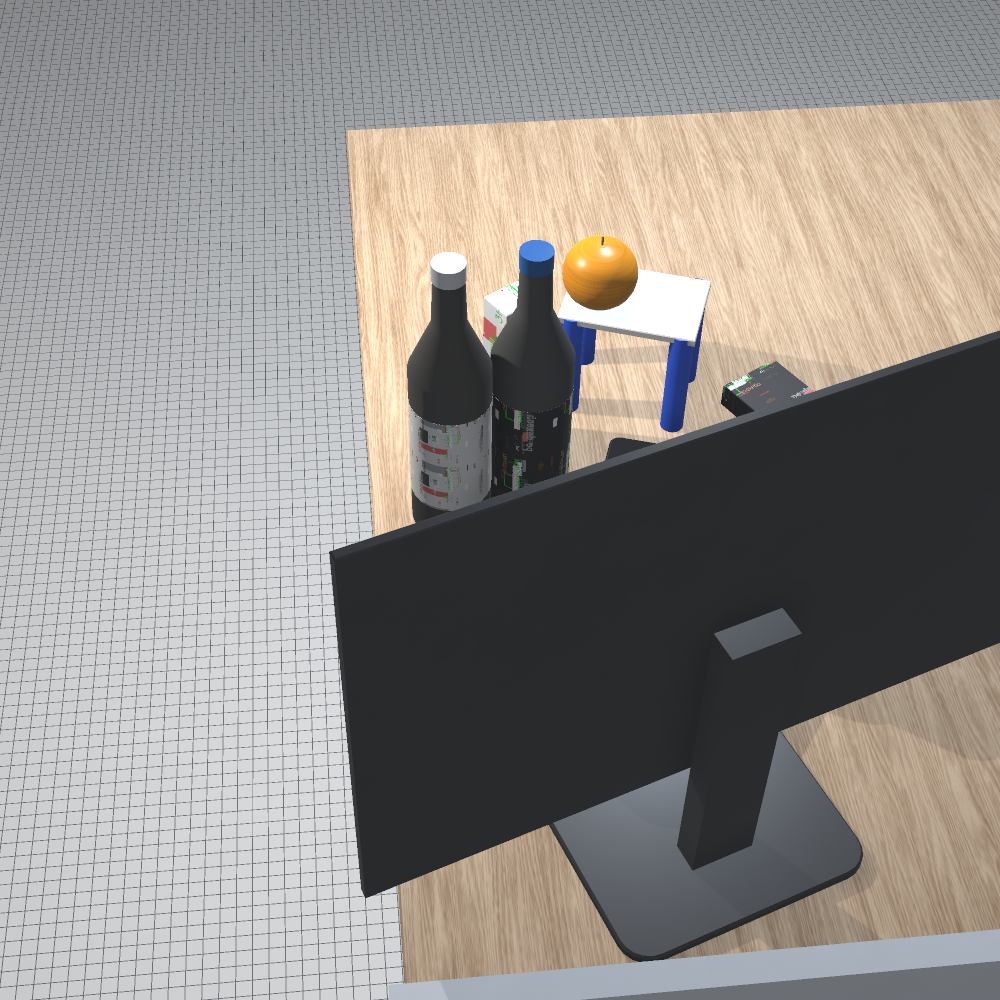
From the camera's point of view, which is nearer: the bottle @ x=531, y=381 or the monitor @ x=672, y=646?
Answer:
The monitor
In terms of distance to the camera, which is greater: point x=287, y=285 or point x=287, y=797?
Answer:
Point x=287, y=285
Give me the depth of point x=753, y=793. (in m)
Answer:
1.23 meters
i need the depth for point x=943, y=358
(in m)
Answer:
0.99 meters
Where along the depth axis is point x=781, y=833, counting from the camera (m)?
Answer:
1.30 meters
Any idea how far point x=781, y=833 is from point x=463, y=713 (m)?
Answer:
0.39 meters
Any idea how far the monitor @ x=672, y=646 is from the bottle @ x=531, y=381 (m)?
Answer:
0.39 meters
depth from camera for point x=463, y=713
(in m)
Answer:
1.03 meters
